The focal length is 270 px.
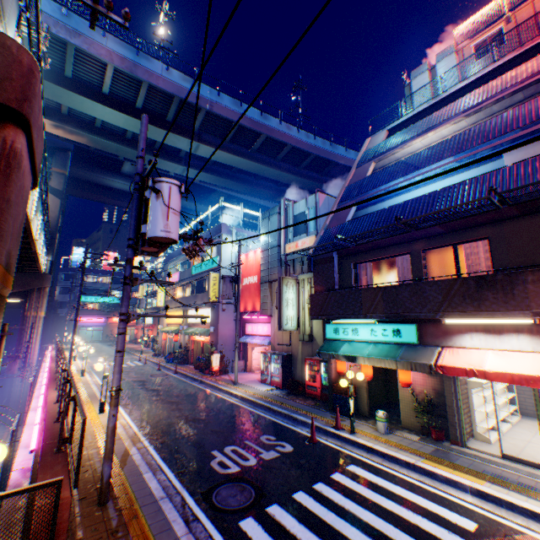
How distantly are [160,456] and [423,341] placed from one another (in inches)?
385

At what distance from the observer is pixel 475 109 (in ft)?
39.8

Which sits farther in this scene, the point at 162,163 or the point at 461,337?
the point at 162,163

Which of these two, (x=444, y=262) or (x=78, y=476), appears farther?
(x=444, y=262)

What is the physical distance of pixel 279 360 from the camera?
678 inches

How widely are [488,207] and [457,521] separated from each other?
7.99 metres

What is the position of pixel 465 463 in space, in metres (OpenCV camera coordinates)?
(5.71, 5.66, 7.89)

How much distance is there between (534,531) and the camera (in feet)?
18.3

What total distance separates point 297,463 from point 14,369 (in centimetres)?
2828

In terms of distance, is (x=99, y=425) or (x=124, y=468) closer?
(x=124, y=468)

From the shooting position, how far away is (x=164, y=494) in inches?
251

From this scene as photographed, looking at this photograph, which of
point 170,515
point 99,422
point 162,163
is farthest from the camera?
point 162,163

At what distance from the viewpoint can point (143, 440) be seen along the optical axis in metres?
9.86

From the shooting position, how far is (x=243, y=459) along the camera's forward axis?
849cm

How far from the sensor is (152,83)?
933 inches

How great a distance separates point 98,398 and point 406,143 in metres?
21.5

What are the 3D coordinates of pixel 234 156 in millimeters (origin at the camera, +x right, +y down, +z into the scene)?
(-4081, -13227, 31469)

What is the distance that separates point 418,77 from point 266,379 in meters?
21.8

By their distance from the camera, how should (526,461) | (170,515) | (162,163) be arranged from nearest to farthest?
1. (170,515)
2. (526,461)
3. (162,163)

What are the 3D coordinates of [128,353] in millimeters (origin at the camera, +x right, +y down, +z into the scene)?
(-19302, 11466, 36875)

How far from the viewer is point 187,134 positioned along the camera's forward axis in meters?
28.7

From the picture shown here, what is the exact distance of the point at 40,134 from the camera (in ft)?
22.8

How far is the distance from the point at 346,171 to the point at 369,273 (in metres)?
29.4
